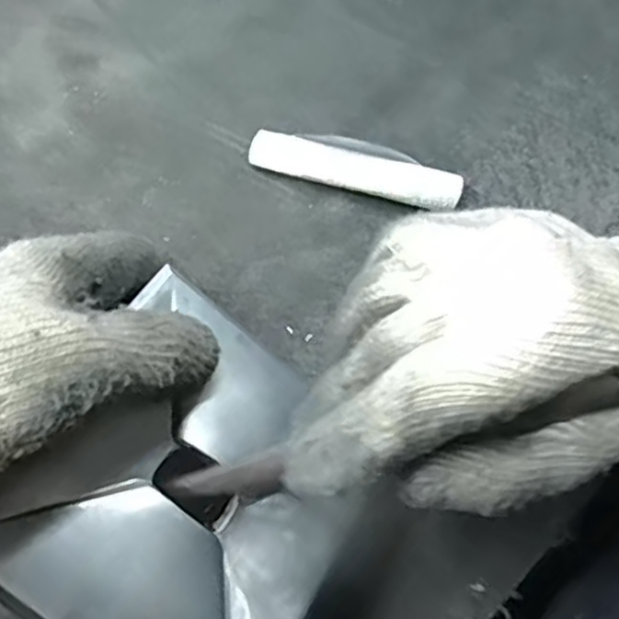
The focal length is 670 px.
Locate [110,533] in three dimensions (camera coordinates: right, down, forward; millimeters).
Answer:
(-69, 77, 233)

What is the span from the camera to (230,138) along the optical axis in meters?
0.380

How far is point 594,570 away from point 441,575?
11.6 centimetres

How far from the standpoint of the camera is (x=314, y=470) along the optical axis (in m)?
0.217

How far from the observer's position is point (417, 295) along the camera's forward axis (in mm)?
235

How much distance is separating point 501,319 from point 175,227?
20.8cm

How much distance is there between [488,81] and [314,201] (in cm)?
13.7

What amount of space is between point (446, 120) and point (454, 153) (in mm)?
22

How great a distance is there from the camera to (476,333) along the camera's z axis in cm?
21.1

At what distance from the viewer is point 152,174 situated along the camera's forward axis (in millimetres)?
372

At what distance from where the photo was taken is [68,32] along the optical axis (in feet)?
1.315

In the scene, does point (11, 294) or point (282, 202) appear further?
point (282, 202)

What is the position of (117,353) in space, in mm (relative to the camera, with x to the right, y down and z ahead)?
(-63, 14, 219)

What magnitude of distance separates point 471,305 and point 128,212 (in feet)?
0.713

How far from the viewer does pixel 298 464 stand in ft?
0.721

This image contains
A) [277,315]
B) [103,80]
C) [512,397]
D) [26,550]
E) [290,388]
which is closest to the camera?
[512,397]

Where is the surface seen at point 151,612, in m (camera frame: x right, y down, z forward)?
(-0.054, 0.103, 0.233)

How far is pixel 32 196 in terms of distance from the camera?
1.197 ft

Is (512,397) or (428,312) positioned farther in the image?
(428,312)

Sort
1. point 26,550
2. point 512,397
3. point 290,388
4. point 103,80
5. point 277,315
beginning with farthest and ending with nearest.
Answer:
point 103,80
point 277,315
point 290,388
point 26,550
point 512,397

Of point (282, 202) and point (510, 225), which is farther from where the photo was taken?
point (282, 202)

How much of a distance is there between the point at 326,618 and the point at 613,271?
0.642 feet

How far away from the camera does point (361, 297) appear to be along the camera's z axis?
0.246 metres
